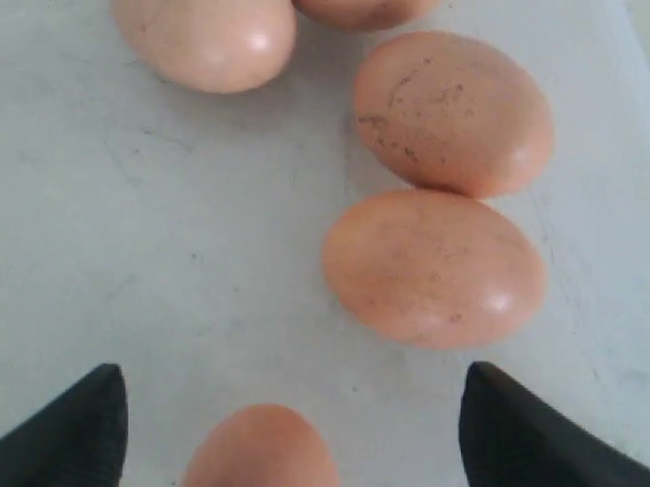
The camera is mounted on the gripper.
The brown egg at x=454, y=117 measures 53mm across.
